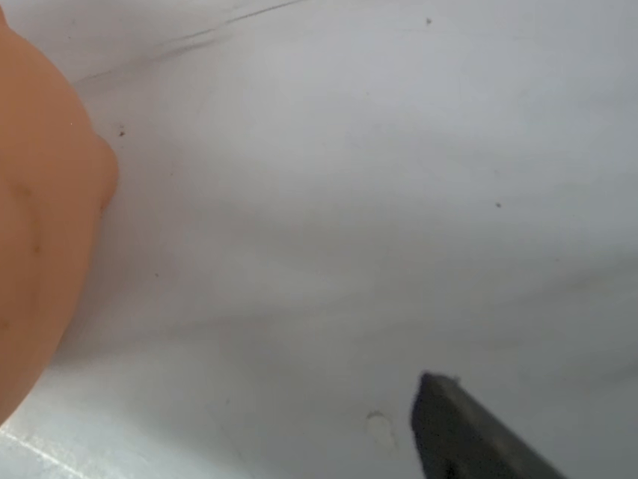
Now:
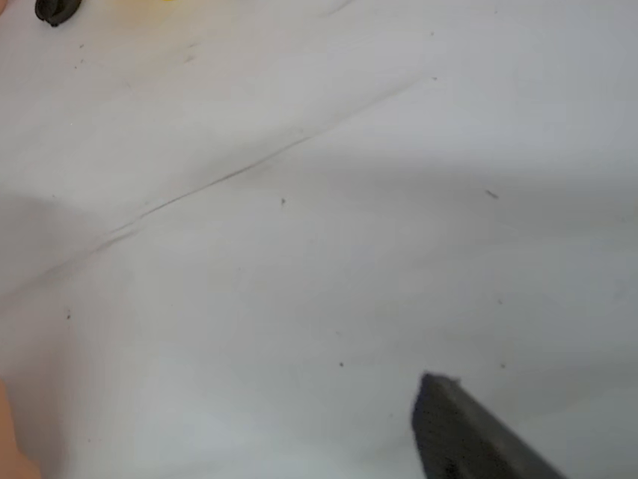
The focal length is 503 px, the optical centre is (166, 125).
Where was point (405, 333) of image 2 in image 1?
[574, 177]
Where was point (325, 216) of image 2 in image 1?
[481, 44]
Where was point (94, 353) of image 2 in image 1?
[161, 179]
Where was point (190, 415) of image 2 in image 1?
[297, 252]
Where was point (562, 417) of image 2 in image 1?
out of view
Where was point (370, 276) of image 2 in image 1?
[536, 114]
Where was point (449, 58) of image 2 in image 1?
out of view
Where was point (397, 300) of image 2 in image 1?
[567, 142]
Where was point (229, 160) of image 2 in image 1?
out of view
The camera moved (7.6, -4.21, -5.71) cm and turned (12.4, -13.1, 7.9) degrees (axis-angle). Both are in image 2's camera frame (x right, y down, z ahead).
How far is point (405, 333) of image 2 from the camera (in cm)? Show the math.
Same point in image 1: (574, 177)
Lens distortion: small, but non-square pixels can throw off triangulation
Estimated depth ~ 17.3 cm
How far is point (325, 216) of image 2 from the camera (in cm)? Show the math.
Same point in image 1: (481, 44)
Lens distortion: small
With the camera's turn undone = (481, 44) rotated by (-12.4, 13.1, -7.9) degrees = (651, 90)
Disparity in x = 651 - 325 = 326 px
Pixels from centre = 651 - 166 = 485 px
Depth = (focal length * move right - pixels from centre * move ahead) / disparity = (503 * 7.6 - 485 * (-5.71)) / 326 = (3822.8 - (-2769.35)) / 326 = 6592.15 / 326 = 20.2 cm
